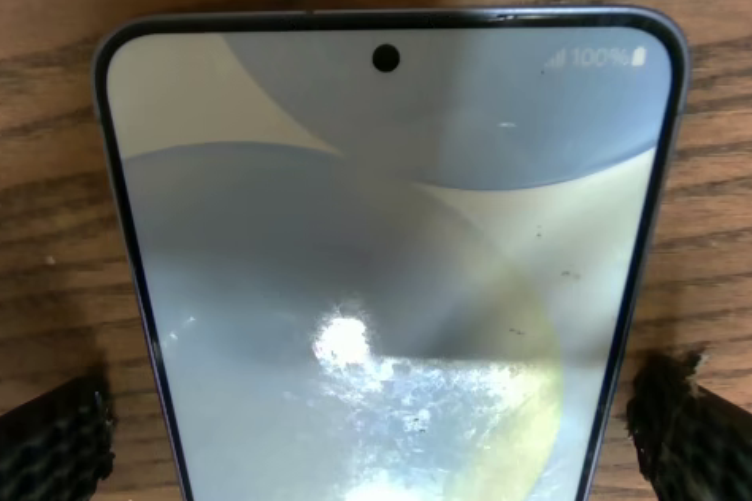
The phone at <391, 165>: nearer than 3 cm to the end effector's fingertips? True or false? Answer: False
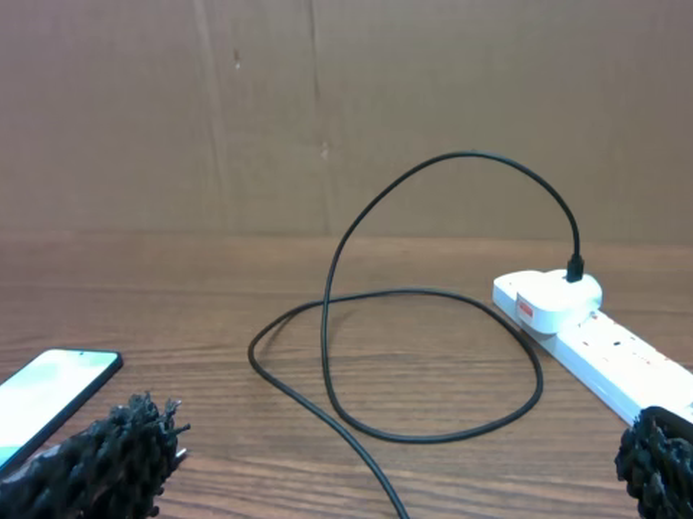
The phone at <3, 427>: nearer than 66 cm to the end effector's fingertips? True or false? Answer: True
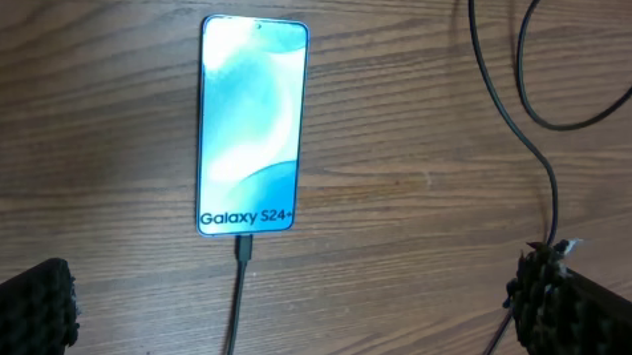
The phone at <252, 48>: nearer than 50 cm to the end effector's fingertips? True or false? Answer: True
